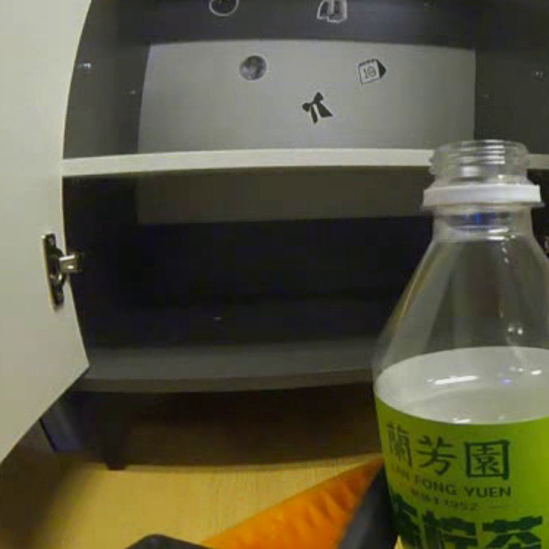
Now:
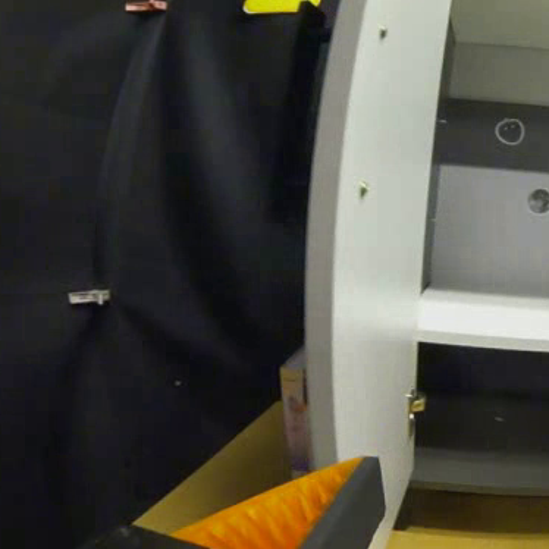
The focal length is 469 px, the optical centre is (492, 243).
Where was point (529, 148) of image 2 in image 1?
[243, 18]
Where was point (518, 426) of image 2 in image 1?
[238, 321]
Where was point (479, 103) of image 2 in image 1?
out of view
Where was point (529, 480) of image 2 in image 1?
[230, 368]
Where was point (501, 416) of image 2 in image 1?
[221, 314]
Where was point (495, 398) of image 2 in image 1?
[221, 300]
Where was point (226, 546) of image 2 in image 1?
on the gripper
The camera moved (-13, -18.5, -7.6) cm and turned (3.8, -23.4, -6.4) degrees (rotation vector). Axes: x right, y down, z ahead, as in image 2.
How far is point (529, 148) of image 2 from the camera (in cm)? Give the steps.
Same point in image 1: (243, 18)
Lens distortion: too large to triangulate
Estimated depth ≈ 73.2 cm
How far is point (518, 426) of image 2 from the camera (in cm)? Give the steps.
Same point in image 1: (238, 321)
Lens distortion: too large to triangulate
Estimated depth ≈ 63.1 cm
